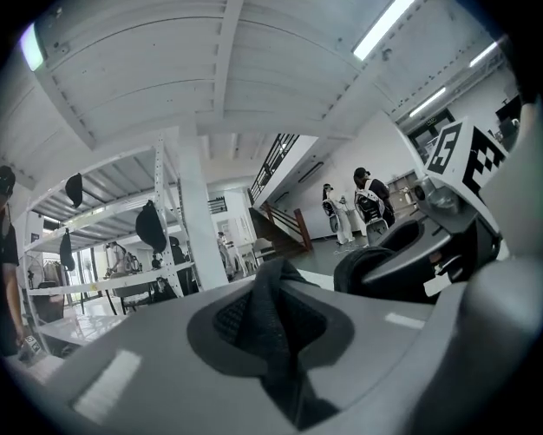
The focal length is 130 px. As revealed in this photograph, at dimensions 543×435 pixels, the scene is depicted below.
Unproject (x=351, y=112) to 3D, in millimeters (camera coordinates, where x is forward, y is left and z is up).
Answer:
(2056, -1699, 2201)

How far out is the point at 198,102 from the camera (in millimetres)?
1219

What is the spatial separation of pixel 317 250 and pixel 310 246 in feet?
1.370

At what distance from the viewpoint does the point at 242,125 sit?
160.2 centimetres

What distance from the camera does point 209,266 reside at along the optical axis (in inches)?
40.05

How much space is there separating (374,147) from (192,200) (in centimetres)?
383.2

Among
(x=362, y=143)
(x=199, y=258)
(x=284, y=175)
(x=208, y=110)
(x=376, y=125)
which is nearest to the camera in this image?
(x=199, y=258)

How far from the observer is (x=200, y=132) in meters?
1.469

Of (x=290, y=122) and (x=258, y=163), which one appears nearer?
(x=290, y=122)

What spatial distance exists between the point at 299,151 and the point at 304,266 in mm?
2741

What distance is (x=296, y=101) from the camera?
5.481 feet

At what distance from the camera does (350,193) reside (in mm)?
3477

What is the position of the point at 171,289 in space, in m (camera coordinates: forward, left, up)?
(0.509, 0.502, -0.366)

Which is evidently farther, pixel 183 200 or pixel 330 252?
pixel 330 252

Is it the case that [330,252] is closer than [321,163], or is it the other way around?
[330,252]

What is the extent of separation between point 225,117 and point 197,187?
3.868 ft

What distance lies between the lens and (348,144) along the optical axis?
10.057 ft

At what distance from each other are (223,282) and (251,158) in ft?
27.195

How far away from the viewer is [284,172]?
394.1 centimetres

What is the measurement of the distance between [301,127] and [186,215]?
7.493 ft

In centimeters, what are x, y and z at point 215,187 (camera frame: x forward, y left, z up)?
(720.3, 328.6, 179.3)

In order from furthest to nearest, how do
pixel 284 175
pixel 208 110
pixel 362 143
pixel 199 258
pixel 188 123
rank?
pixel 284 175
pixel 362 143
pixel 208 110
pixel 188 123
pixel 199 258

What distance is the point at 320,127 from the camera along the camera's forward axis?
224.1cm
